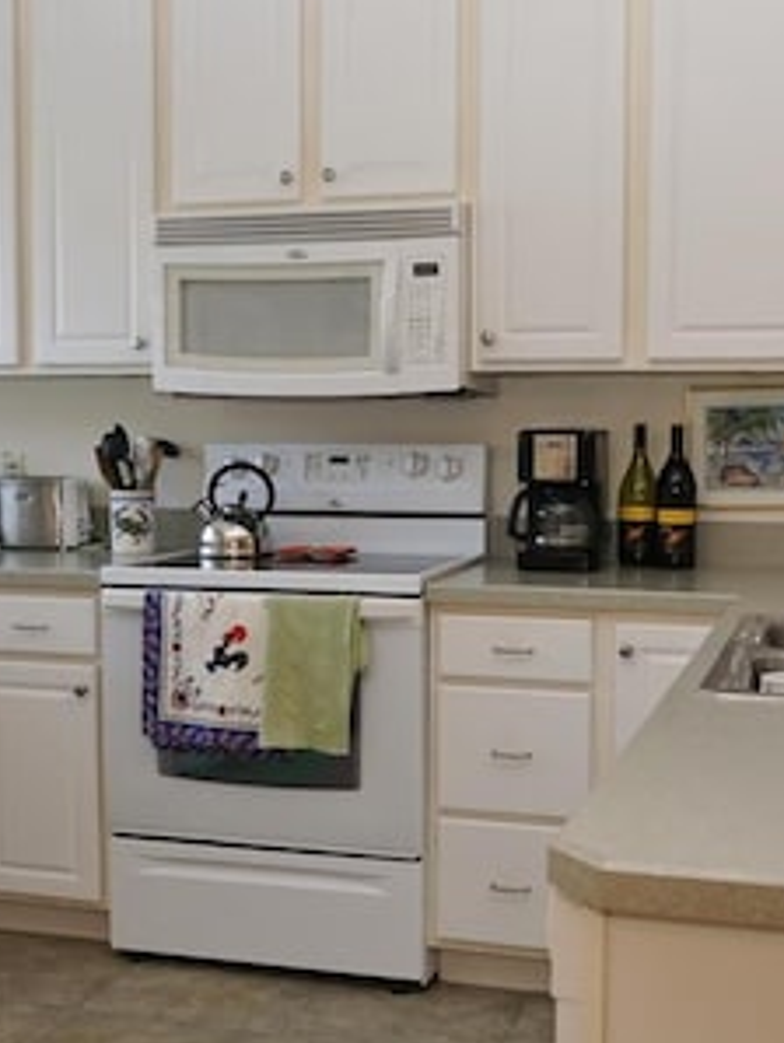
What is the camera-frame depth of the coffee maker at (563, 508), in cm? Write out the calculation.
Opposite edges: (557, 427), (557, 572)
Physical size across the line of sight: about 32.3 cm
Size in pixels = 572 - 427 = 145 px
Focal length: about 1500 px
Distance from the camera = focal length * physical size / size in pixels = 1500 * 32.3 / 145 = 334.1 cm
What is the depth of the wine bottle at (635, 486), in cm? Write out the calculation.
Opposite edges: (639, 422), (632, 568)
Physical size across the line of sight: about 33.2 cm
Size in pixels = sqrt((639 - 632)^2 + (568 - 422)^2) = 146 px
Distance from the camera = focal length * physical size / size in pixels = 1500 * 33.2 / 146 = 341.1 cm
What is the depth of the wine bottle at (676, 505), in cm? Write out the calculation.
Opposite edges: (677, 423), (676, 570)
Physical size across the line of sight: about 32.8 cm
Size in pixels = sqrt((677 - 676)^2 + (570 - 423)^2) = 147 px
Distance from the camera = focal length * physical size / size in pixels = 1500 * 32.8 / 147 = 334.7 cm
